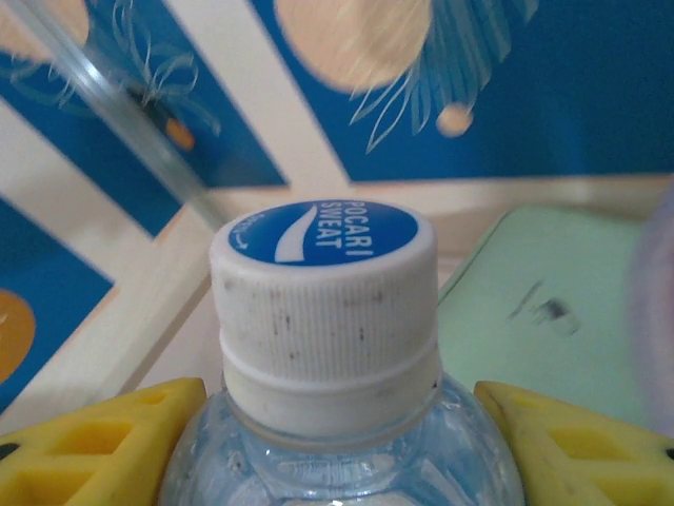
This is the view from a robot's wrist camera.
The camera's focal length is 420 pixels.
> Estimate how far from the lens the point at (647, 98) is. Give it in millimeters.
It's about 344 millimeters away.
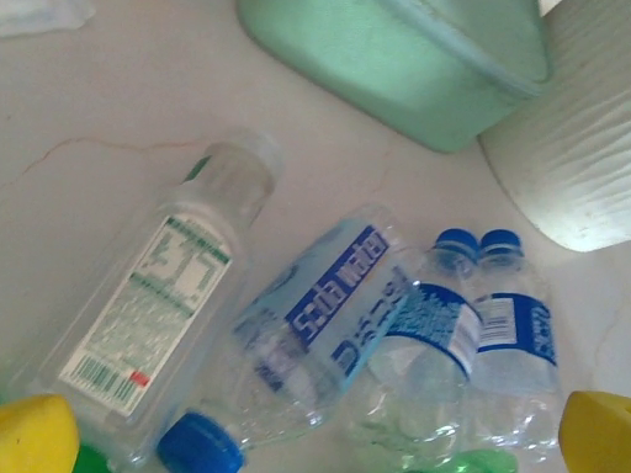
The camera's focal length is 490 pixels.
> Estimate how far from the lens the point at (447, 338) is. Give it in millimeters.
It's about 250 millimeters away.
